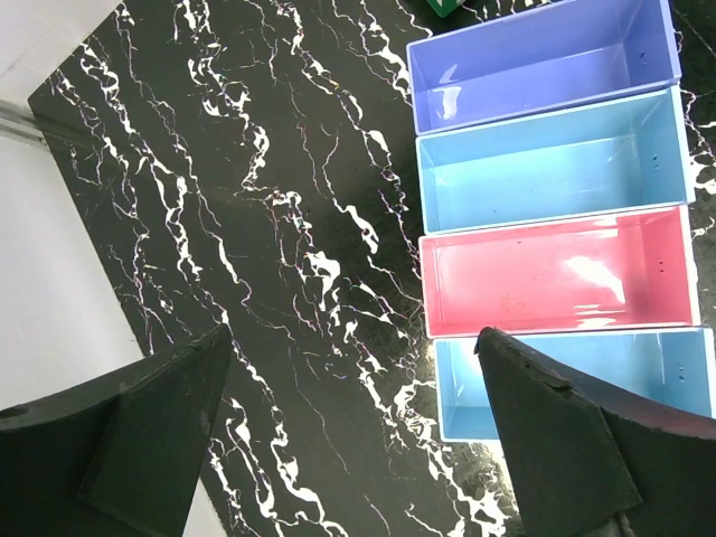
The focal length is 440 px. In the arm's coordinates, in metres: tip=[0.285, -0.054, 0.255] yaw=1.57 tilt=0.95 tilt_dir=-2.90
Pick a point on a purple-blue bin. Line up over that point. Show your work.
Purple-blue bin: at (567, 53)
Where the gripper would land: (436, 309)
Error right in the picture ≈ 0.101 m
Error up in the picture ≈ 0.207 m
Picture right, in the arm's axes = (cos(yaw), sin(yaw)) = (cos(1.57), sin(1.57)) = (0.001, 1.000)
Picture up, in the arm's axes = (-sin(yaw), cos(yaw)) = (-1.000, 0.001)
Move = error right * picture right + error up * picture up = 0.101 * (0.001, 1.000) + 0.207 * (-1.000, 0.001) = (-0.207, 0.101) m
New position = tip + move = (0.285, -0.054) + (-0.207, 0.101) = (0.078, 0.047) m
Distance to move = sqrt((-0.207)^2 + 0.101^2) = 0.230 m
Lined up already (within 0.02 m)? 0.230 >= 0.02, so no
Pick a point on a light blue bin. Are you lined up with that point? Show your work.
Light blue bin: at (605, 157)
Where the gripper would land: (436, 309)
Error right in the picture ≈ 0.128 m
Error up in the picture ≈ 0.121 m
Picture right, in the arm's axes = (cos(yaw), sin(yaw)) = (cos(1.57), sin(1.57)) = (0.001, 1.000)
Picture up, in the arm's axes = (-sin(yaw), cos(yaw)) = (-1.000, 0.001)
Move = error right * picture right + error up * picture up = 0.128 * (0.001, 1.000) + 0.121 * (-1.000, 0.001) = (-0.121, 0.128) m
New position = tip + move = (0.285, -0.054) + (-0.121, 0.128) = (0.164, 0.074) m
Distance to move = sqrt((-0.121)^2 + 0.128^2) = 0.176 m
Lined up (within 0.02 m)? 0.176 >= 0.02, so no
